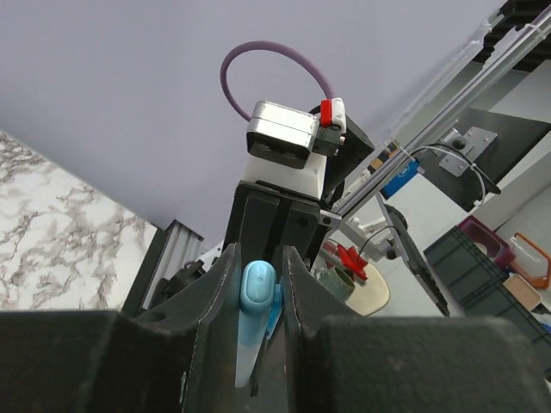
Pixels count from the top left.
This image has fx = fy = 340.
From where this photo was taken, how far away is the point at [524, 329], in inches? Looks like 75.7 in.
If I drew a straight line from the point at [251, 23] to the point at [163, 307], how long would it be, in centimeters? Roughly 72.0 cm.
